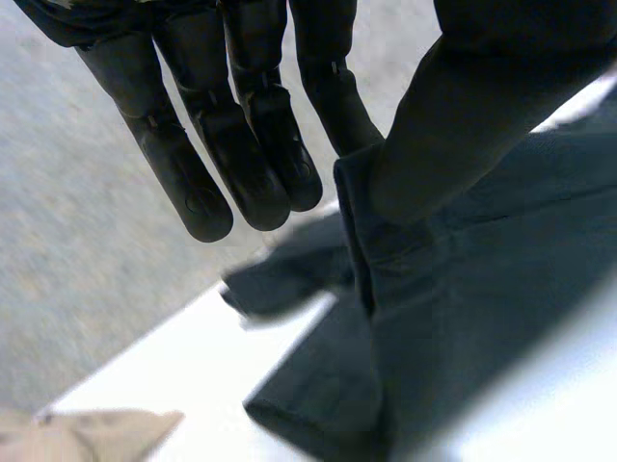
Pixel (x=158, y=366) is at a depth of 17.1 inches.
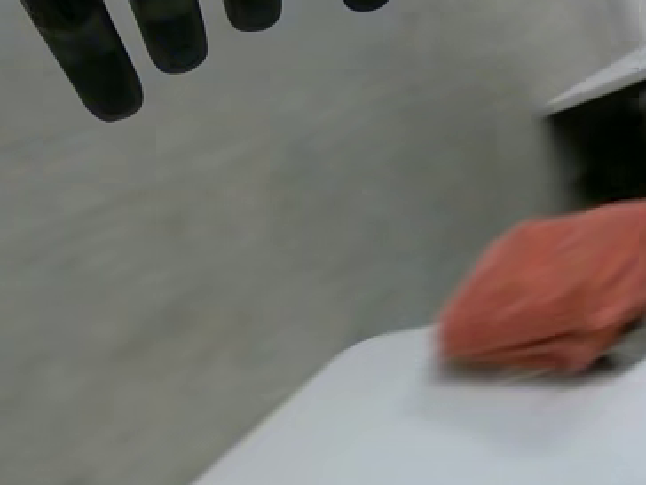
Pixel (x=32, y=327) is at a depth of 26.3 inches.
